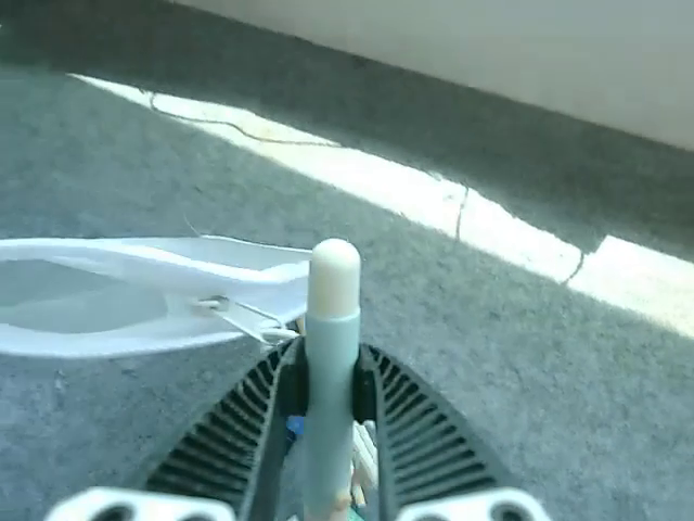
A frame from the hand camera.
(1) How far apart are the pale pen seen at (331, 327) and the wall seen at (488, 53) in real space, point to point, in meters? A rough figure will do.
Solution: 0.38
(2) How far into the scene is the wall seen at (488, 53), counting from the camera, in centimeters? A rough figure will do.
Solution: 42
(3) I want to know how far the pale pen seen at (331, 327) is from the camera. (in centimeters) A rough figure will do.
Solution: 12
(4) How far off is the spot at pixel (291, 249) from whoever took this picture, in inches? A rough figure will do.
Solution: 15
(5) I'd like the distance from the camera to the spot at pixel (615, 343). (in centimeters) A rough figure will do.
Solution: 33
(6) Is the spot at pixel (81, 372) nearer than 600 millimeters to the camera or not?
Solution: Yes.
